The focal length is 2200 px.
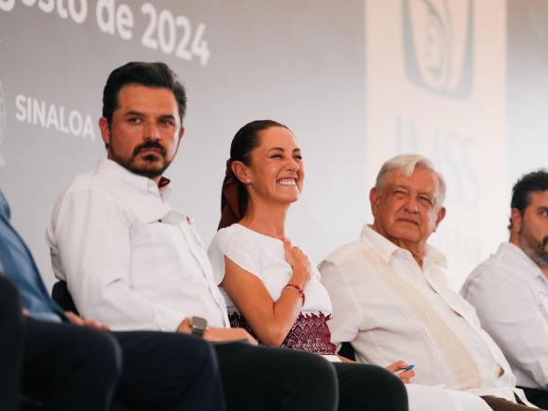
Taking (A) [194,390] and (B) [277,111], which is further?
(B) [277,111]

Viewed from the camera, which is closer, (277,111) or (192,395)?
(192,395)

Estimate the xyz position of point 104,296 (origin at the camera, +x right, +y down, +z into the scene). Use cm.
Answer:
(-39, 21, 507)

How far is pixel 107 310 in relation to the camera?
5.08 meters

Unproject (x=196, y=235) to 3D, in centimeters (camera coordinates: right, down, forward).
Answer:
(-21, 8, 599)

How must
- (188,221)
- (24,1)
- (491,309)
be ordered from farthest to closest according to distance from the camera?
(491,309) > (24,1) > (188,221)

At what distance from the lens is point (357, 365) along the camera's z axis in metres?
5.97

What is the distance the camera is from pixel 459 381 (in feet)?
24.3

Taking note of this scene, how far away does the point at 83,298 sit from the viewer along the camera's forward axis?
202 inches

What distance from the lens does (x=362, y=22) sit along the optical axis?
10.9 meters

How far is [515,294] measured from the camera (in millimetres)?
8666

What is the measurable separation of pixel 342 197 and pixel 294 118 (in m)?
0.67

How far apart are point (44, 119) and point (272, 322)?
56.3 inches

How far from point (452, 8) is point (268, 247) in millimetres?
5906

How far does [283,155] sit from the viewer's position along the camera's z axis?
705 centimetres

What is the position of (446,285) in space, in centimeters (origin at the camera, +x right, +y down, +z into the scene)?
(64, 30, 819)

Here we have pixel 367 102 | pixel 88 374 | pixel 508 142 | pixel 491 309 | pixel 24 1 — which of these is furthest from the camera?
pixel 508 142

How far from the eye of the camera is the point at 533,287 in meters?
8.85

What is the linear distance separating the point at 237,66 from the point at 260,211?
93.5 inches

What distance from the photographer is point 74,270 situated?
5.16 metres

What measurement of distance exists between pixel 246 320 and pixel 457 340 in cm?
139

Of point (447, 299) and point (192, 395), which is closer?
point (192, 395)

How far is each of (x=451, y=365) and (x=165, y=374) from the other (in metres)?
3.07
